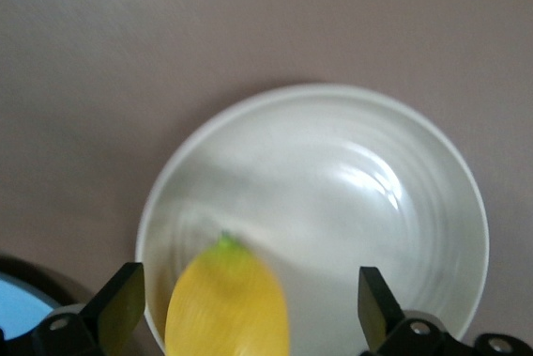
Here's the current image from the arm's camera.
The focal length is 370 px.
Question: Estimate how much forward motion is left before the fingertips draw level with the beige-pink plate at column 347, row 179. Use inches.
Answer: 2in

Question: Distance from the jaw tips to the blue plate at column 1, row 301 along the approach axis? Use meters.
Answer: 0.04m

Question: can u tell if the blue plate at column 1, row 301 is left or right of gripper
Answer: left

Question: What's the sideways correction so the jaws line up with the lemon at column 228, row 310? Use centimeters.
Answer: 1cm left

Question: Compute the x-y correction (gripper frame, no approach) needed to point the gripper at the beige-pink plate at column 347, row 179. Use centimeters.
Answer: 5cm right / 4cm up

